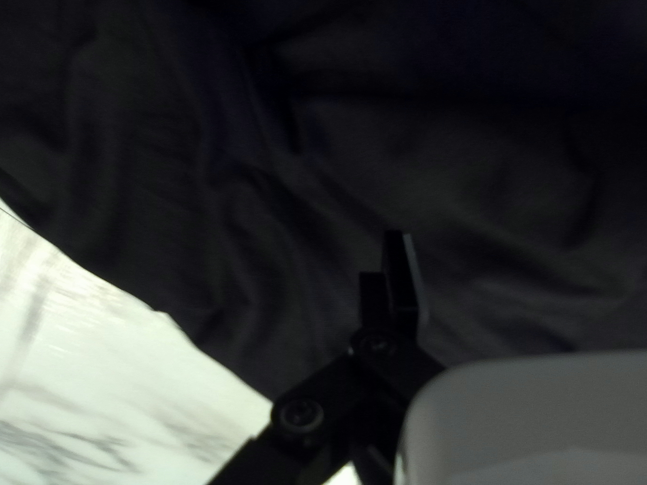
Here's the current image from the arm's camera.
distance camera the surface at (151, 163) Roughly 8.6 in.
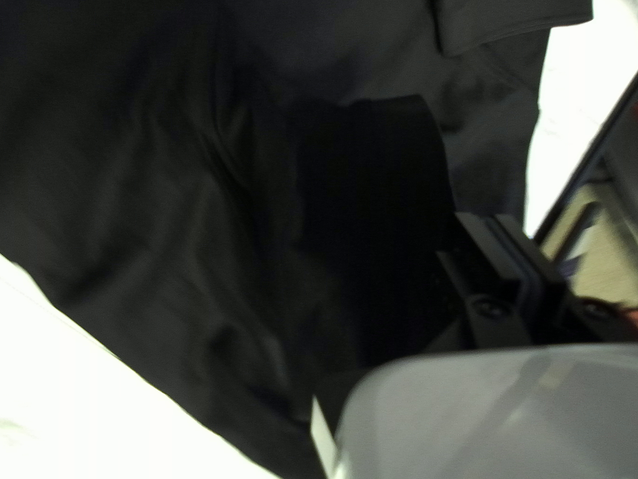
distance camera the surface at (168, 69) Roughly 8.4 in.
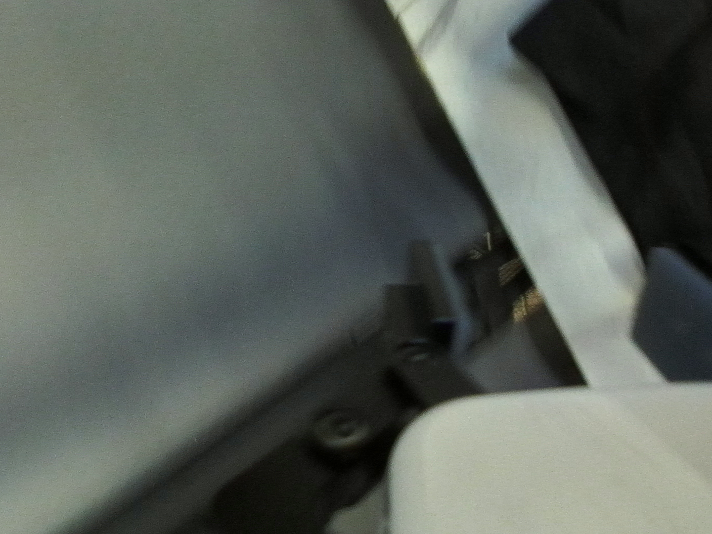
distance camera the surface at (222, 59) Roughly 9.3 in.
